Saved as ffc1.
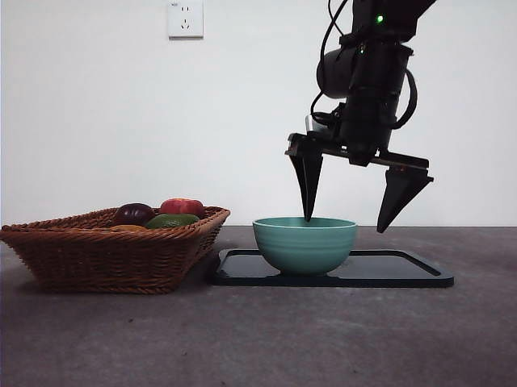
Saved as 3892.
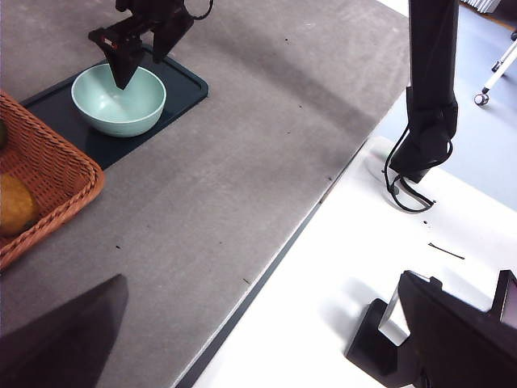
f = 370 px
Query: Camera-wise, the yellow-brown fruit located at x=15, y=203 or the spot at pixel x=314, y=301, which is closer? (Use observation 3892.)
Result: The yellow-brown fruit located at x=15, y=203
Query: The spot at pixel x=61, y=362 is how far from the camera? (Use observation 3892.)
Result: Approximately 3.5 inches
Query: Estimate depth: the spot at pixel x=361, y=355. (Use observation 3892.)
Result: Approximately 16.1 inches
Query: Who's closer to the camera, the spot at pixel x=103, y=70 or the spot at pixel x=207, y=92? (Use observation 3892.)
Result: The spot at pixel x=103, y=70
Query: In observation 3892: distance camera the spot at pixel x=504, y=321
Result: Approximately 13.5 inches
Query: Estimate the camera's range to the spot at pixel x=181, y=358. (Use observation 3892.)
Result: Approximately 15.1 inches
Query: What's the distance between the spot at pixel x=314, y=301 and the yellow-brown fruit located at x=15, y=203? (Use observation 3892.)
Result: Approximately 13.8 inches
